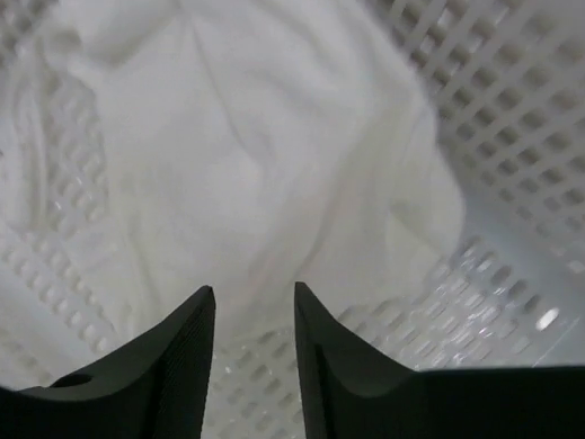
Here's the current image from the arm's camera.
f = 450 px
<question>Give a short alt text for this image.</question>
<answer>Gripper above white cloth in a perforated basket</answer>
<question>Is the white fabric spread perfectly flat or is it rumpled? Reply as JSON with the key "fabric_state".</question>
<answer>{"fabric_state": "rumpled"}</answer>
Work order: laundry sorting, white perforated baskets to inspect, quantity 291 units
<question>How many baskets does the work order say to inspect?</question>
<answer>291 units</answer>
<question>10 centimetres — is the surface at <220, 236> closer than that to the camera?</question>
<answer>no</answer>
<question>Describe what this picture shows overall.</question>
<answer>A piece of soft white fabric lies inside a white plastic container with rows of small holes, seen from close above. Two dark gripper fingers reach in from the bottom edge. The picture is rather blurry and dim.</answer>
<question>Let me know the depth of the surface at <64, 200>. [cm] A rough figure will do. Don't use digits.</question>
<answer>twenty-two centimetres</answer>
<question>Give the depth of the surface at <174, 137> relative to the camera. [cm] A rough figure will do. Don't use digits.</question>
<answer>twenty-two centimetres</answer>
